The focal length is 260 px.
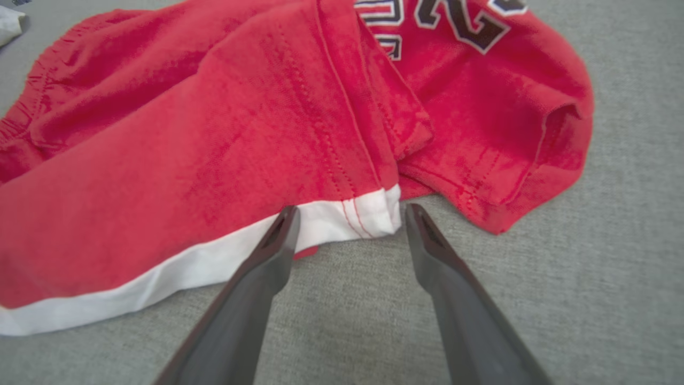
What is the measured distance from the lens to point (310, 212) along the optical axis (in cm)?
10.4

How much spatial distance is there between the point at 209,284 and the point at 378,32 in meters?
0.119

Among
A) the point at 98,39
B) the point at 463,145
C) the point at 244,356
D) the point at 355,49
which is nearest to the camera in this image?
the point at 244,356

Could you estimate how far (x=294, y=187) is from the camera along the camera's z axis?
0.101m

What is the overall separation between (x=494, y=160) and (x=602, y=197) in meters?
0.051

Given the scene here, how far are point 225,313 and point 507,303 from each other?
95mm

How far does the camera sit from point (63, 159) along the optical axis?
0.350 ft

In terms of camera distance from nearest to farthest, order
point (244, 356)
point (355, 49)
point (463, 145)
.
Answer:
point (244, 356) → point (355, 49) → point (463, 145)

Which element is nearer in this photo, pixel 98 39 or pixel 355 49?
pixel 355 49

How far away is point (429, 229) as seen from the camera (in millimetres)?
91

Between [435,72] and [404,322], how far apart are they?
0.314 ft

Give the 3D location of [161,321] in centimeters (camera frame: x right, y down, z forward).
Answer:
(-7.8, 5.6, 11.1)

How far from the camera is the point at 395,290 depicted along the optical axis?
10.2 centimetres

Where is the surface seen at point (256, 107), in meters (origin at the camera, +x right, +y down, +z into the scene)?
(-0.031, -0.030, 0.095)

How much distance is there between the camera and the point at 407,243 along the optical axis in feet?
0.355

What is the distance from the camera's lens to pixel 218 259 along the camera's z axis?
10.1cm

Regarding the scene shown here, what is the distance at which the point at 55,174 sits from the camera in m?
0.105

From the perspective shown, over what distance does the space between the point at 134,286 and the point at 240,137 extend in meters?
0.071

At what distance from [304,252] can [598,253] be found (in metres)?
0.114

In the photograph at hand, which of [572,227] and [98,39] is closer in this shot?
[572,227]

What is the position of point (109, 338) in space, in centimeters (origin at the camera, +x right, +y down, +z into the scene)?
(-10.3, 6.5, 11.2)

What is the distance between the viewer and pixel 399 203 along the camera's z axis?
114 millimetres
